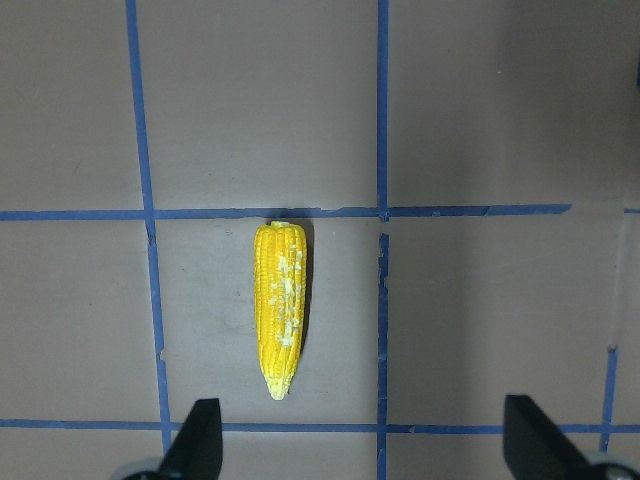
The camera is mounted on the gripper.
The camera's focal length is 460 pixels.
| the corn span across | 1.8 inches |
